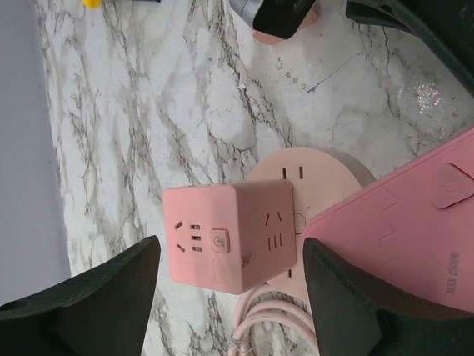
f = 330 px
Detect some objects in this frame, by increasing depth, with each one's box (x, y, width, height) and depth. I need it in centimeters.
pink cube power socket: [163, 180, 133, 114], 16.9 cm
pink round power socket: [247, 148, 127, 154], 20.1 cm

